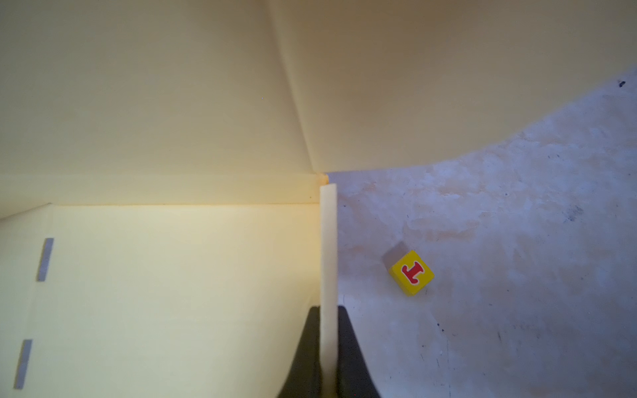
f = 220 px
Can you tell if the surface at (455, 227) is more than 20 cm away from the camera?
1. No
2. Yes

2

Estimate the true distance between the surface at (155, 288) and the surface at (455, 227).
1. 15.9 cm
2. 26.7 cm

2

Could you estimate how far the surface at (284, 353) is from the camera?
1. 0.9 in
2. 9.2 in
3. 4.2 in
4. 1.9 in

3

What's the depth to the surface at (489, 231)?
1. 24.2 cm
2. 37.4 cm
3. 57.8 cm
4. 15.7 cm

1

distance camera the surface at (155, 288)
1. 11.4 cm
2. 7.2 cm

1

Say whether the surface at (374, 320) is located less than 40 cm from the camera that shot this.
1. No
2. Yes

2

